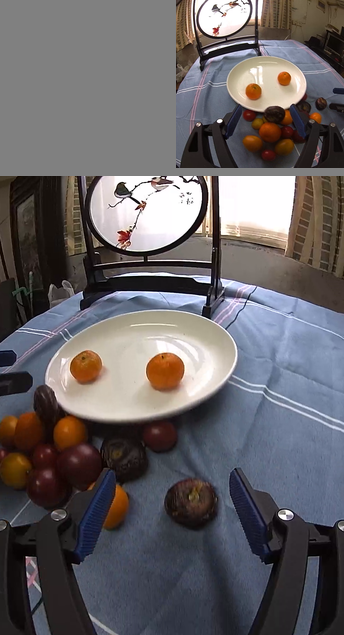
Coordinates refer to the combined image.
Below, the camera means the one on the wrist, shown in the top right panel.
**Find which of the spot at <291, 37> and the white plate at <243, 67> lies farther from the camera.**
spot at <291, 37>

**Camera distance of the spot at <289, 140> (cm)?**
11.7

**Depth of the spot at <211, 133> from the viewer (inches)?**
2.4

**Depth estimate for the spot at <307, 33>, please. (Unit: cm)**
99.9

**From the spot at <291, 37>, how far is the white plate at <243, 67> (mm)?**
1138

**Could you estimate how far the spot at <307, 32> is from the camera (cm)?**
99.8

